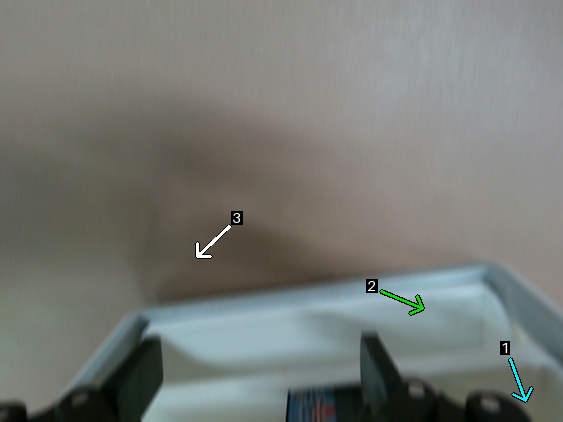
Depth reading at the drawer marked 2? 22.9 centimetres
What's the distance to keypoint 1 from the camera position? 16.3 centimetres
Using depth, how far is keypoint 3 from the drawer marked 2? 16.6 centimetres
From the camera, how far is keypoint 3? 26.0 centimetres
